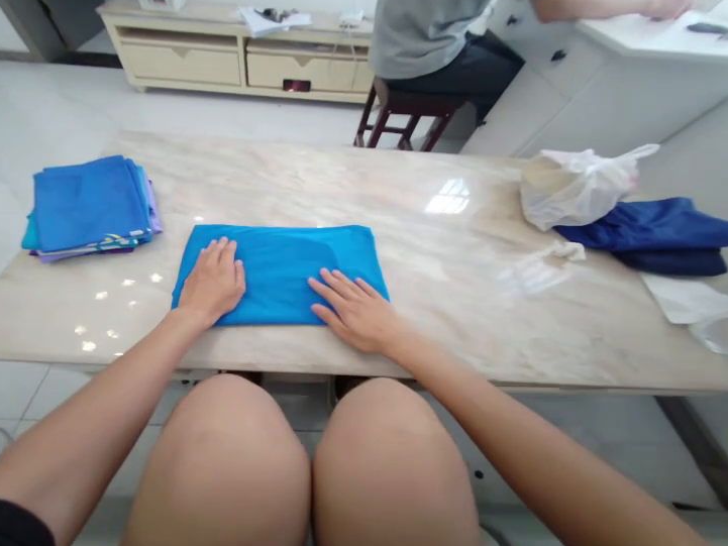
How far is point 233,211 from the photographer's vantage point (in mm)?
575

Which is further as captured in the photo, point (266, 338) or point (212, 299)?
point (266, 338)

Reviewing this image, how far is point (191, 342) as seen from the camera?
35.3cm

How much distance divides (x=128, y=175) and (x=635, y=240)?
0.930 metres

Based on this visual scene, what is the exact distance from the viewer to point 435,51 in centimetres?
90.9

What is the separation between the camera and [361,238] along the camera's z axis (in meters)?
0.588

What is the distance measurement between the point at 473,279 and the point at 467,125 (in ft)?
4.029

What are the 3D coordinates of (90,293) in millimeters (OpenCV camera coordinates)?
(-420, 44, 410)

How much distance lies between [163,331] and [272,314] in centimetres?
15.7

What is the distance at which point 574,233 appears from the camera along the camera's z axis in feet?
2.409

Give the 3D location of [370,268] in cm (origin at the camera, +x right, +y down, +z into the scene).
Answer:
(0.5, -1.0, 55.7)

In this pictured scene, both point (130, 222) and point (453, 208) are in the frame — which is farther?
point (453, 208)

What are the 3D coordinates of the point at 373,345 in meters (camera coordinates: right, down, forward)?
(0.008, 0.124, 0.423)

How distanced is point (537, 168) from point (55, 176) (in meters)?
0.890

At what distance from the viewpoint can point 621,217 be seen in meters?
0.727

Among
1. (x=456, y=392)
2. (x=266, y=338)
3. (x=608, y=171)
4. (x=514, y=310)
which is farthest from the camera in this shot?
(x=608, y=171)

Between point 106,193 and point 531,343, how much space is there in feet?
2.450

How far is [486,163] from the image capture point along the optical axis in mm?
838

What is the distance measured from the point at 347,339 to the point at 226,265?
225 millimetres

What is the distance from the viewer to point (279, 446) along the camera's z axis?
220mm

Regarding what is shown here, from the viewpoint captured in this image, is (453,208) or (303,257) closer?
(303,257)

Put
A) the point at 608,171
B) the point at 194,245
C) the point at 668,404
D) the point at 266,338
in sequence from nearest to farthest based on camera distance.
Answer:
the point at 266,338
the point at 194,245
the point at 608,171
the point at 668,404

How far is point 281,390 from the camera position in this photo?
0.754m
